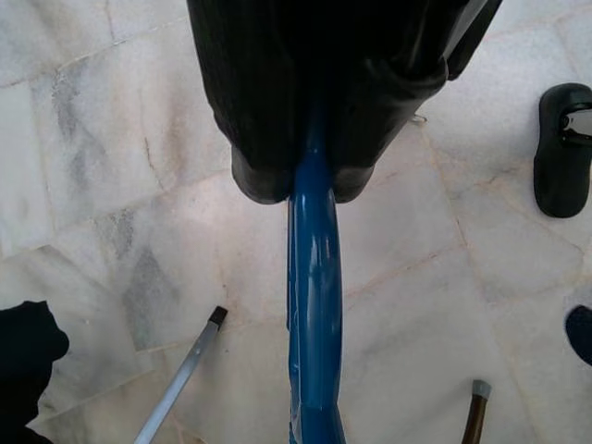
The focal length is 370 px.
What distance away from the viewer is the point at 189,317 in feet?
2.214

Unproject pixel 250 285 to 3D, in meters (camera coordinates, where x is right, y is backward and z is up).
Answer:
(-0.081, -0.652, -0.104)

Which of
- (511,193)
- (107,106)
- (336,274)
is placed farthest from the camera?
(107,106)

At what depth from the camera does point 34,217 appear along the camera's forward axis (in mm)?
709

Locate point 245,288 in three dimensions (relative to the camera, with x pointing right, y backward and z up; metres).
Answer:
(-0.089, -0.654, -0.109)

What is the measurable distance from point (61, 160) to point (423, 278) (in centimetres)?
68.9

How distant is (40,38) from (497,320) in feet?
3.110

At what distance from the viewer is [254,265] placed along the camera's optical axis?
0.649 meters

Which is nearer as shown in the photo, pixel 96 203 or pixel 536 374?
pixel 536 374

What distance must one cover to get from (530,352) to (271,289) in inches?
16.91

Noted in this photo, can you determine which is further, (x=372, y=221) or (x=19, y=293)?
(x=19, y=293)

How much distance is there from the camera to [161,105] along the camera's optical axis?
65.9cm

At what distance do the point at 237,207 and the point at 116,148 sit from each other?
25.5 centimetres

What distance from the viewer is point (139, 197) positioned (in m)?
0.676

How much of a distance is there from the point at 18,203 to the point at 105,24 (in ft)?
1.237

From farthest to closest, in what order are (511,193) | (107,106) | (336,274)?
(107,106)
(511,193)
(336,274)

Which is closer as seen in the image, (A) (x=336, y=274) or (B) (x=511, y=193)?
(A) (x=336, y=274)

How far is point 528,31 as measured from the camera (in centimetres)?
56.1

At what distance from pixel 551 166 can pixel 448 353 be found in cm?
33.1

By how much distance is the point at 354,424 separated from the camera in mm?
638

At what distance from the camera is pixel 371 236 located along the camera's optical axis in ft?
1.996

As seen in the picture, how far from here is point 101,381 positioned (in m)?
0.711

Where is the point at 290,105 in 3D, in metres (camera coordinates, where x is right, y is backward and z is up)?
(-0.001, -0.064, 0.021)
